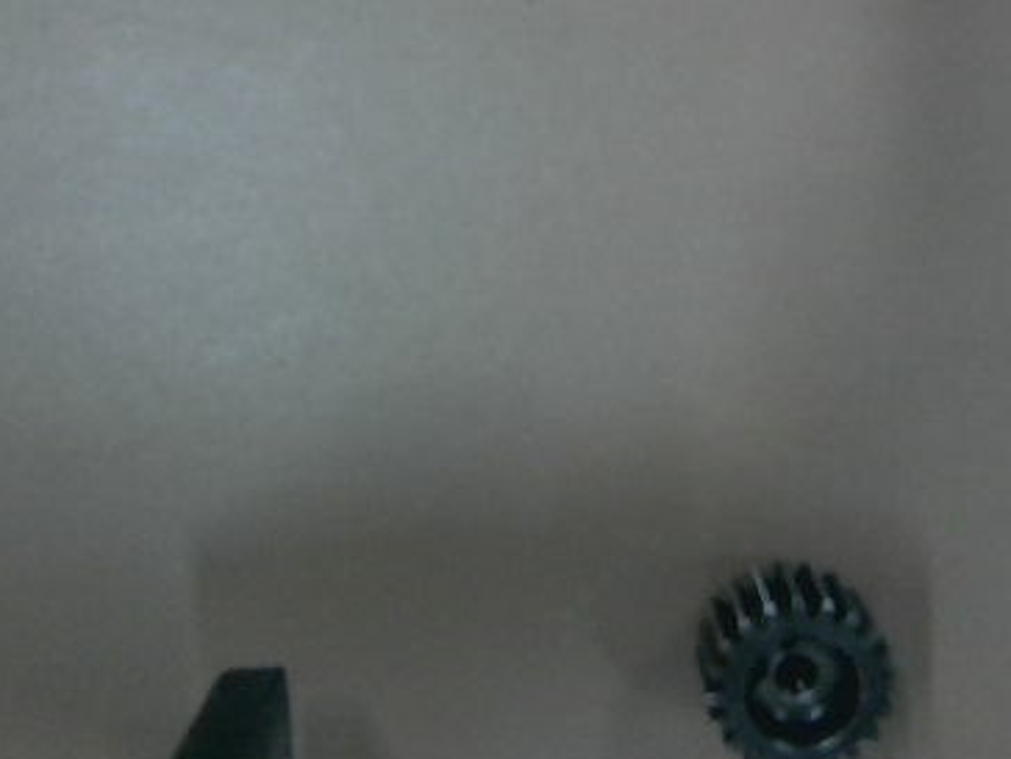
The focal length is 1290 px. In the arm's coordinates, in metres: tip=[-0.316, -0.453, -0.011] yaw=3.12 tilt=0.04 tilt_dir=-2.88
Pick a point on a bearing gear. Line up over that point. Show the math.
Bearing gear: pixel (792, 671)
Going straight down, the gripper lands at: (674, 690)
Error right in the picture ≈ 0.013 m
Error up in the picture ≈ 0.006 m
Picture right, in the arm's axes = (cos(yaw), sin(yaw)) = (cos(3.12), sin(3.12)) = (-1.000, 0.022)
Picture up, in the arm's axes = (-sin(yaw), cos(yaw)) = (-0.022, -1.000)
Move = error right × picture right + error up × picture up = 0.013 × (-1.000, 0.022) + 0.006 × (-0.022, -1.000) = (-0.013, -0.006) m
Target = tip + move = (-0.316, -0.453) + (-0.013, -0.006) = (-0.329, -0.459) m
Distance to move = √((-0.013)² + (-0.006)²) = 0.014 m
Already lined up (within 0.02 m)? 0.014 < 0.02, so yes
